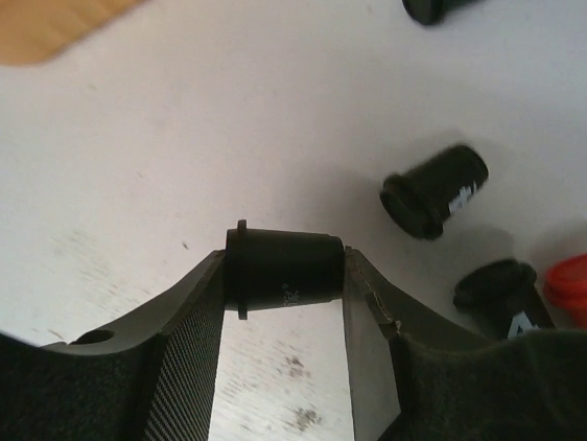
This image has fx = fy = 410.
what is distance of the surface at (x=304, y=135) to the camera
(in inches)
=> 8.8 inches
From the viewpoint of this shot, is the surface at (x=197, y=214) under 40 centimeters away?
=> yes
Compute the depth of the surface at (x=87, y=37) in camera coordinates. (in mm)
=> 250 millimeters
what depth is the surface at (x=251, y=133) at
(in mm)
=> 227 millimeters
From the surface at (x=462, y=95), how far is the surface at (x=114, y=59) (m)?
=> 0.203 meters
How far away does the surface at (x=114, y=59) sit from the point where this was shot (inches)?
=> 9.7 inches
